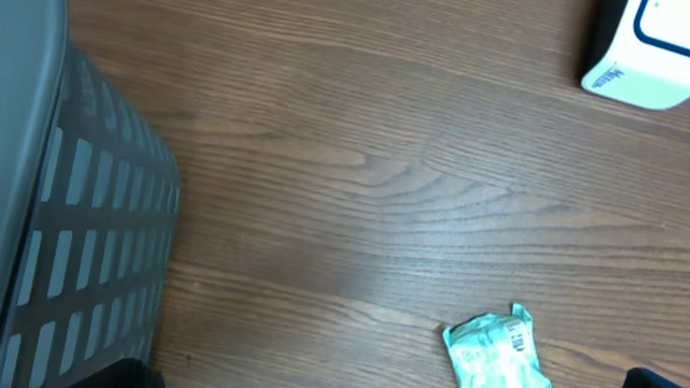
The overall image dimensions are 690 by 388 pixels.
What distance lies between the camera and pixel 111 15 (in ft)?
1.377

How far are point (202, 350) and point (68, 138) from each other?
0.840 ft

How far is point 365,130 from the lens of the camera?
41.4 centimetres

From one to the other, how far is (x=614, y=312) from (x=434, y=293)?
165 mm

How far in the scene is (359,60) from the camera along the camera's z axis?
0.419 meters

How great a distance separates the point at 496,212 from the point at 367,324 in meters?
0.148

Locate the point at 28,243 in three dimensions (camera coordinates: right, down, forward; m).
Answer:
(-0.105, 0.017, 0.166)

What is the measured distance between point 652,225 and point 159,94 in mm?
446

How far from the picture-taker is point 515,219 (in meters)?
0.408

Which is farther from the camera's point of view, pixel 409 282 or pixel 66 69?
pixel 409 282

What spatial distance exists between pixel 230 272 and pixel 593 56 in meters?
0.359

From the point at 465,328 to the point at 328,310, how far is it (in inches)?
4.57

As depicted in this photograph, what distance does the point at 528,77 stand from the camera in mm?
421

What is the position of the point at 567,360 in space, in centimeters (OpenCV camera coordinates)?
(19.6, 14.7, 39.7)

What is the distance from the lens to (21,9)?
0.140 metres

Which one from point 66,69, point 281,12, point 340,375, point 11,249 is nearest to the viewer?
point 11,249

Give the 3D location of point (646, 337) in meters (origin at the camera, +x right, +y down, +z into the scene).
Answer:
(0.272, 0.129, 0.400)

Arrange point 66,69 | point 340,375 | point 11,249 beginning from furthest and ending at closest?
point 340,375 → point 66,69 → point 11,249

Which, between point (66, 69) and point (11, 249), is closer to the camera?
point (11, 249)

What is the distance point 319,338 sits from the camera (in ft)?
1.300

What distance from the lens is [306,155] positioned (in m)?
0.411

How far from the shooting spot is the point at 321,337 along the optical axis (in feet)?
1.301

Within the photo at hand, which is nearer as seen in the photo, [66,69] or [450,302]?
[66,69]
